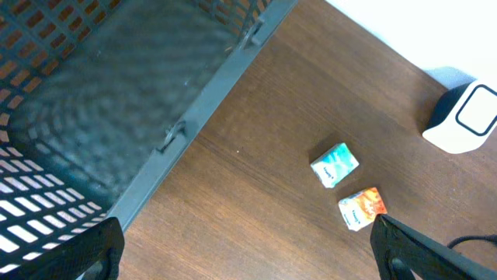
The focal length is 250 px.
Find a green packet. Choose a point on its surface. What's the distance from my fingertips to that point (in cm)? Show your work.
Where the fingertips would meet: pixel (247, 229), depth ≈ 9.5 cm
Green packet: pixel (337, 162), depth ≈ 46.1 cm
Forward = object depth - fingertip depth = 46.1 - 9.5 = 36.6 cm
Right of the fingertips ≈ 16.2 cm
Down from the fingertips ≈ 0.8 cm
Straight-line distance = sqrt(forward^2 + right^2 + down^2) = sqrt(36.6^2 + 16.2^2 + 0.8^2) = 40.0 cm
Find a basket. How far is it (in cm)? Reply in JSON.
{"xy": [107, 109], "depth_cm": 41.1}
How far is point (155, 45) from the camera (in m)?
0.441
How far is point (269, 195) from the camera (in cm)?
46.0
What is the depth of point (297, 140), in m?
0.488
